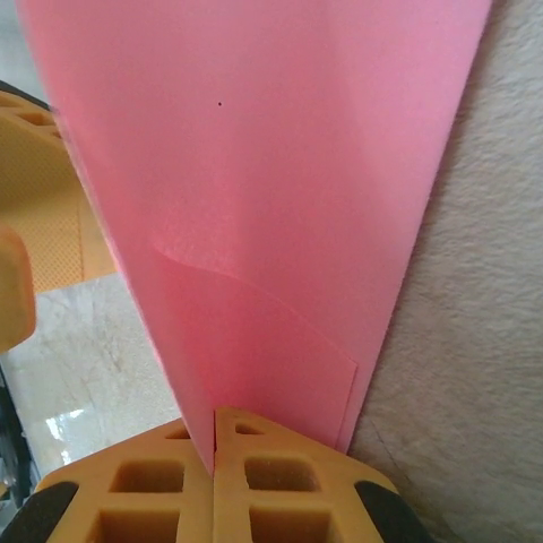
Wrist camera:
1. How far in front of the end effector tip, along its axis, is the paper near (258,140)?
Roughly 1.2 cm ahead of the tips.
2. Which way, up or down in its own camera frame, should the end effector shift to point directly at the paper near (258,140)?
That's a move up.
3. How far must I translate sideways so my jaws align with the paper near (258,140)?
Just about 0.7 cm to the right.
